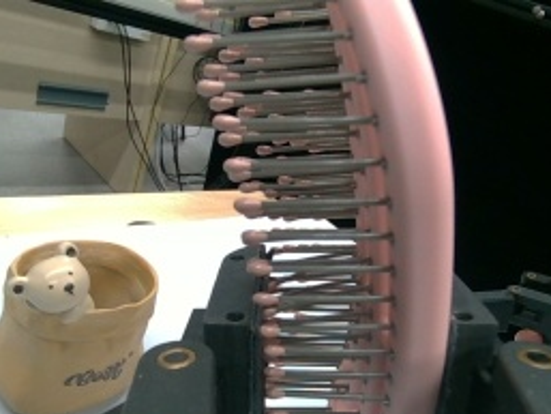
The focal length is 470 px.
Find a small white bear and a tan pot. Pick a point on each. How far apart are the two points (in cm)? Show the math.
Small white bear: at (52, 286), depth ≈ 20.9 cm
Tan pot: at (63, 363), depth ≈ 23.7 cm
Gap in the image plane ≈ 4.2 cm
Depth gap = 23.7 − 20.9 = 2.8 cm
Straight-line distance = √(gap in the image plane² + depth gap²) = √(4.2² + 2.8²) = 5.0 cm
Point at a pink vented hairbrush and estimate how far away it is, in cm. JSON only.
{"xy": [324, 78], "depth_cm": 7.3}
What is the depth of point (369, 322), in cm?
8.1
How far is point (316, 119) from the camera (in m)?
0.074
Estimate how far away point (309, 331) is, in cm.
8.6
